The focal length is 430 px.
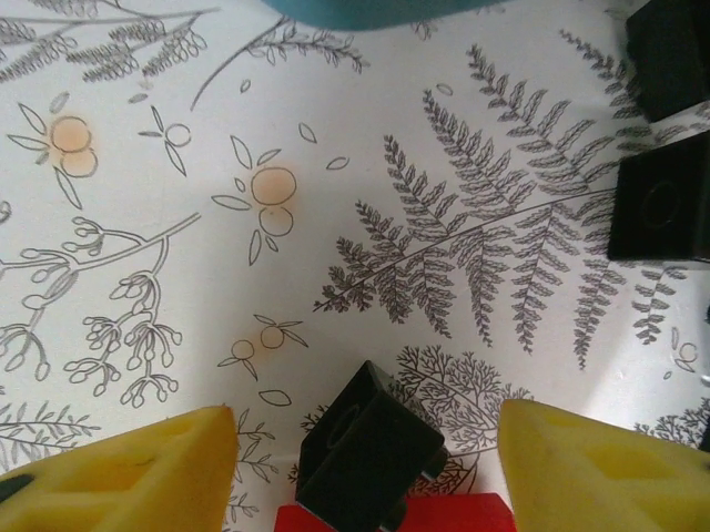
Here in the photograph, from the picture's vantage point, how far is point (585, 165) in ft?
0.43

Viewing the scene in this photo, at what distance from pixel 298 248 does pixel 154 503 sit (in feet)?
0.25

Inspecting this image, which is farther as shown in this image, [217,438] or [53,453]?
[53,453]

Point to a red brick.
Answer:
(470, 518)

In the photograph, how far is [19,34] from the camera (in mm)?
118

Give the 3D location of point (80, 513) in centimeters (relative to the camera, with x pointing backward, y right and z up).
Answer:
(-6.0, -3.9, -3.5)

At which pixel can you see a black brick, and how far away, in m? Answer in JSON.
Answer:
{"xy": [366, 449], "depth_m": 0.097}

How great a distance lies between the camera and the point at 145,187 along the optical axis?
12.1 centimetres

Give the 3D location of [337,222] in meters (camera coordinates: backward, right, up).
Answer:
(-0.125, -0.006, 0.013)

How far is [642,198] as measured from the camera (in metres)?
0.12

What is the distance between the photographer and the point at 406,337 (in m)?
0.13

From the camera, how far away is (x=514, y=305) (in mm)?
130

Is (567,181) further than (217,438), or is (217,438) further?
(567,181)

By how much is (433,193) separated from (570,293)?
52mm

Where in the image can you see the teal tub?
(377, 8)

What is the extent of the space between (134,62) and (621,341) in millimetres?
166

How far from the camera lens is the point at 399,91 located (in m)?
0.13

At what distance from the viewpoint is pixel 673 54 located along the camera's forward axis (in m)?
0.12

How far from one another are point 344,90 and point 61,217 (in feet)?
0.29
